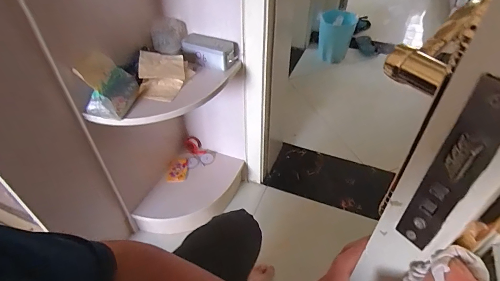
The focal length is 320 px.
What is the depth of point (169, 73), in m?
0.795
